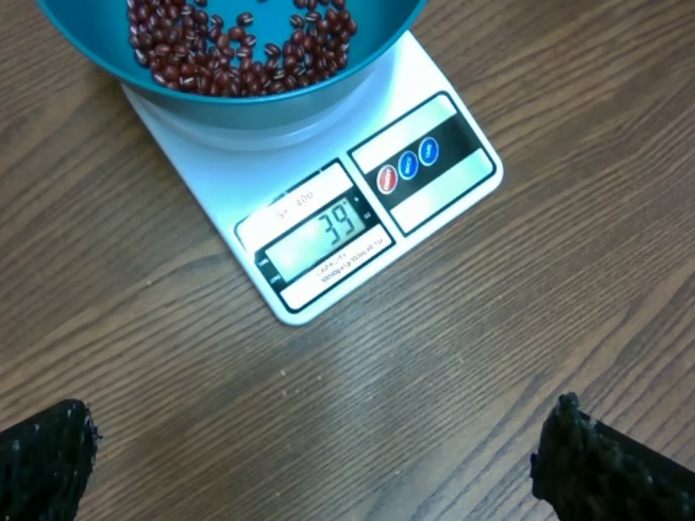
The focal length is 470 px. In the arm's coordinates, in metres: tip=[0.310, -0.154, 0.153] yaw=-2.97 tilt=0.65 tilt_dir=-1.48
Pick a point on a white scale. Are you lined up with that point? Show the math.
White scale: pixel (325, 193)
Going straight down, the gripper lands at: (305, 380)
Gap right in the image ~ 0.008 m
Gap up in the image ~ 0.097 m
Image right, in the arm's axes = (cos(yaw), sin(yaw)) = (cos(-2.97), sin(-2.97)) = (-0.985, -0.171)
Image up, in the arm's axes = (-sin(yaw), cos(yaw)) = (0.171, -0.985)
Move = gap right * image right + gap up * image up = 0.008 * (-0.985, -0.171) + 0.097 * (0.171, -0.985) = (0.009, -0.097) m
Goal = tip + move = (0.310, -0.154) + (0.009, -0.097) = (0.319, -0.251) m
Distance to move = sqrt(0.009**2 + (-0.097)**2) = 0.097 m
Lined up (within 0.02 m)? 0.097 >= 0.02, so no
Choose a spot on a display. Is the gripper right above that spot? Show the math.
Display: pixel (317, 238)
Going straight down, the gripper lands at: (305, 380)
Gap right in the image ~ 0.005 m
Gap up in the image ~ 0.073 m
Image right, in the arm's axes = (cos(yaw), sin(yaw)) = (cos(-2.97), sin(-2.97)) = (-0.985, -0.171)
Image up, in the arm's axes = (-sin(yaw), cos(yaw)) = (0.171, -0.985)
Move = gap right * image right + gap up * image up = 0.005 * (-0.985, -0.171) + 0.073 * (0.171, -0.985) = (0.008, -0.073) m
Goal = tip + move = (0.310, -0.154) + (0.008, -0.073) = (0.318, -0.227) m
Distance to move = sqrt(0.008**2 + (-0.073)**2) = 0.073 m
Lined up (within 0.02 m)? 0.073 >= 0.02, so no
